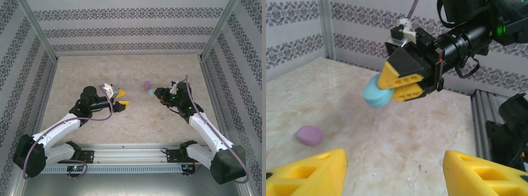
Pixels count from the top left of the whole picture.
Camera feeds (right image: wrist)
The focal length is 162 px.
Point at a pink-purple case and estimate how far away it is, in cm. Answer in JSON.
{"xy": [309, 136], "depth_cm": 36.8}
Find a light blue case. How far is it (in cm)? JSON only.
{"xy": [375, 94], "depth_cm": 23.5}
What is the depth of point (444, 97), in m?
0.61
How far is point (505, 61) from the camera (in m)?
0.60
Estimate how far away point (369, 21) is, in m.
0.69
